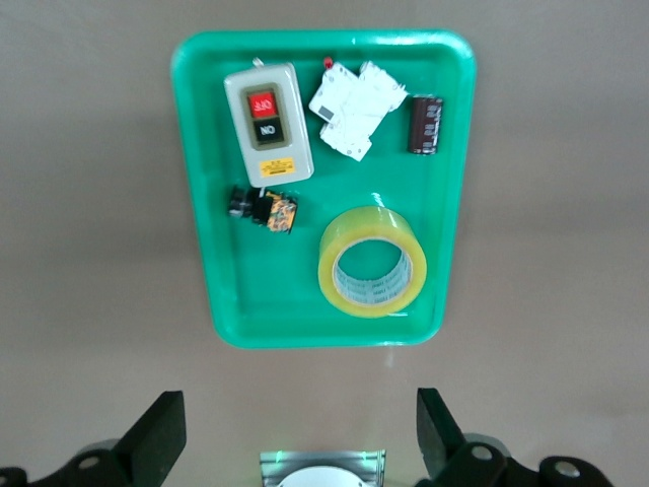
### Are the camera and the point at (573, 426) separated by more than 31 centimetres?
yes

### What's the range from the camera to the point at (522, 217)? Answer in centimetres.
Close to 42.9 centimetres.

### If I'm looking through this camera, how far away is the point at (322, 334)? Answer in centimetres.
About 46.9 centimetres from the camera.

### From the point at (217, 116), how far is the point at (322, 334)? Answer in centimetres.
Just about 26.7 centimetres.

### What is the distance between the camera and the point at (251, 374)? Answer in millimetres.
Its depth is about 520 millimetres.

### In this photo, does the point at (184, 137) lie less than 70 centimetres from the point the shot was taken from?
yes

